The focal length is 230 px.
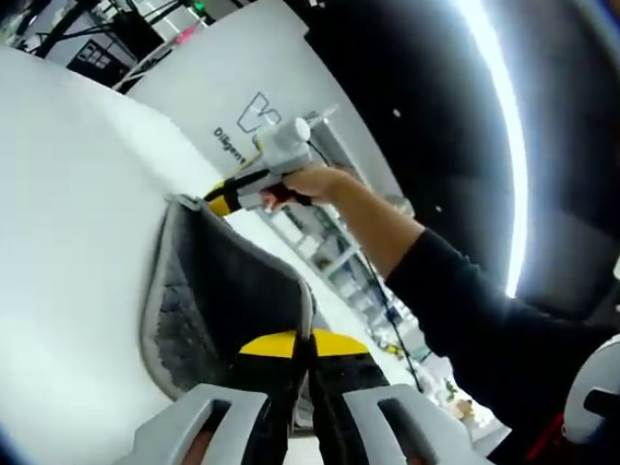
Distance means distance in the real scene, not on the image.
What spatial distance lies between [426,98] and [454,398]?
4.294m

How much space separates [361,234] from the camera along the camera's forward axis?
1.042 ft

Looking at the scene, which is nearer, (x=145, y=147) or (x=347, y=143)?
(x=145, y=147)

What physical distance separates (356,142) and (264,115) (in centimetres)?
134.4

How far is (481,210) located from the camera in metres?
2.469

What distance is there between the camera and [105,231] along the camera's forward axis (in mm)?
108

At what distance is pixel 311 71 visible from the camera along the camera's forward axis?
244.4 cm

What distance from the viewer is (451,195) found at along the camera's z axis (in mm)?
2818

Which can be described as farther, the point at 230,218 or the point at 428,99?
the point at 428,99

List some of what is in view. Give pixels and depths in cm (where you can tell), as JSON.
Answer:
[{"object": "white table", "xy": [46, 240]}, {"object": "logo", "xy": [253, 109], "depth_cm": 239.5}, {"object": "dark grey towel", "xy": [221, 284]}]

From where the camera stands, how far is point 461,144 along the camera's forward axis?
81.01 inches

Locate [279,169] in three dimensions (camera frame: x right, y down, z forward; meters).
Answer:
(-0.042, -0.088, 0.316)

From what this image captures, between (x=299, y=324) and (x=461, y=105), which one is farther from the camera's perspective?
(x=461, y=105)

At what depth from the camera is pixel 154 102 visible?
1.820 metres

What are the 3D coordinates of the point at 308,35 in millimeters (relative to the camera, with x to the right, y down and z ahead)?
(10, -2497, 2156)

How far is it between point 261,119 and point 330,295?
7.326 ft

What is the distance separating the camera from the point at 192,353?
9.8 cm

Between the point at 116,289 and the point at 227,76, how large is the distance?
281.2 centimetres
